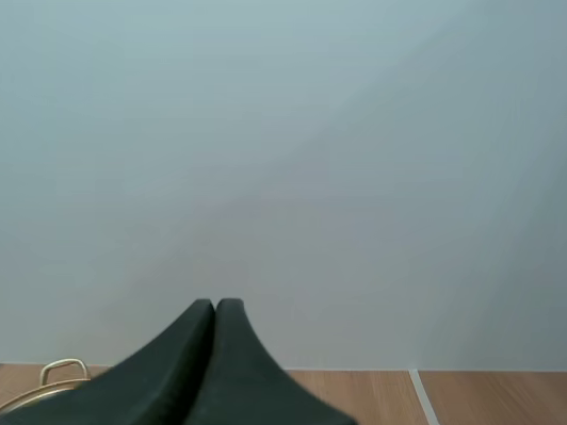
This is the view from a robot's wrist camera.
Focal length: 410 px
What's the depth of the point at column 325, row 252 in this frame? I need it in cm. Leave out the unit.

53.8

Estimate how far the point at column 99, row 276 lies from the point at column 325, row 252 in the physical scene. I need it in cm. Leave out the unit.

31.2

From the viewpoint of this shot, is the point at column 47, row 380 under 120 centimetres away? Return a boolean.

True

